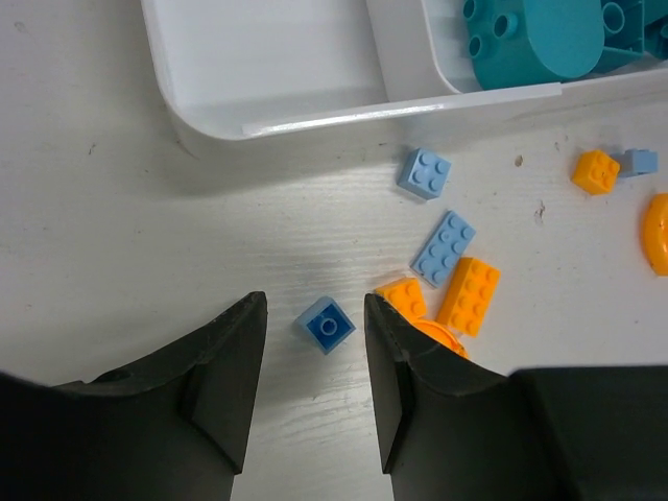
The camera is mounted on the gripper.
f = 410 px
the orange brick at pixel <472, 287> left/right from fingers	6.5 centimetres to the right.
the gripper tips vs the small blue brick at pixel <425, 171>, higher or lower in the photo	Lower.
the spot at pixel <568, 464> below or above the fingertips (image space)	Below.
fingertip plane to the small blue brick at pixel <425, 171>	5.3 centimetres.
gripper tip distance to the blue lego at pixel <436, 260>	5.8 centimetres.
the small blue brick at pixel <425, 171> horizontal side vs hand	Right.
